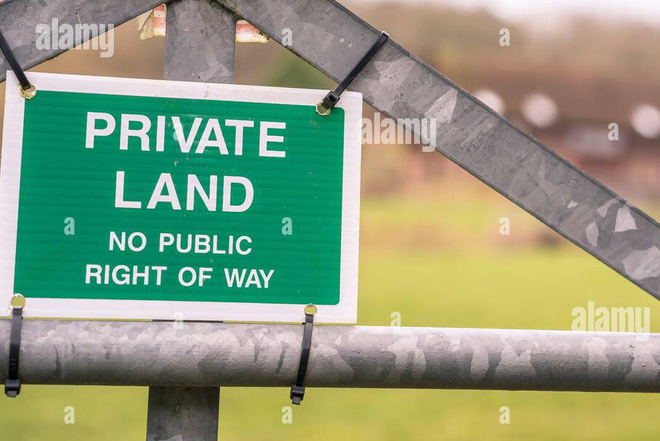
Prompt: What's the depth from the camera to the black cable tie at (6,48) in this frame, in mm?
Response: roughly 771 millimetres

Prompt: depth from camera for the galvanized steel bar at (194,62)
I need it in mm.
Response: roughly 803 millimetres

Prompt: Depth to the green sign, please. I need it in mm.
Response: roughly 780 millimetres

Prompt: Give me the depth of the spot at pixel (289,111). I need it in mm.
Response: roughly 803 millimetres

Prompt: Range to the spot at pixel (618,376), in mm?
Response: roughly 788 millimetres

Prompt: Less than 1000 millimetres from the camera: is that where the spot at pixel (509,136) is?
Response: yep

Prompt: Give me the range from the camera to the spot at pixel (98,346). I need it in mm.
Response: roughly 747 millimetres

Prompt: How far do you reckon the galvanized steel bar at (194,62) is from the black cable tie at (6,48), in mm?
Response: roughly 137 millimetres

